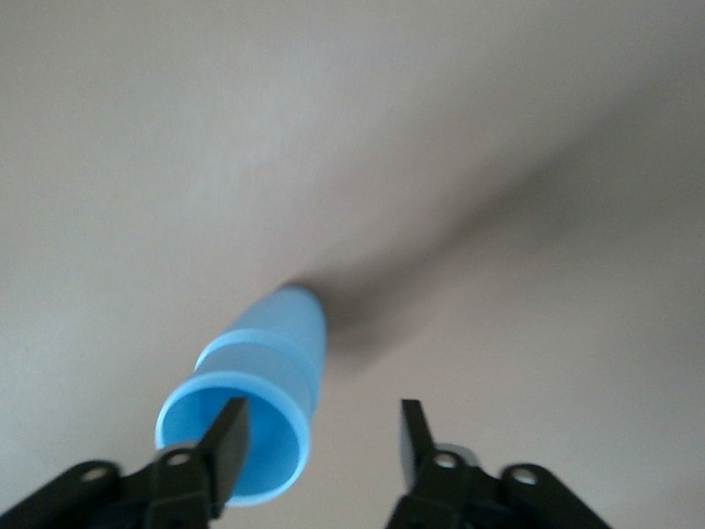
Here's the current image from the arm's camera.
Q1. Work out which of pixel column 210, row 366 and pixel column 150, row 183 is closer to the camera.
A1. pixel column 210, row 366

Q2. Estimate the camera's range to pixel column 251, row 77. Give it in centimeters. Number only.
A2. 30.4

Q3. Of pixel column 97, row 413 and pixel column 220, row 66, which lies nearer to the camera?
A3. pixel column 220, row 66

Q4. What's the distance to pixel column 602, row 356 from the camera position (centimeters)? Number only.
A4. 35.3

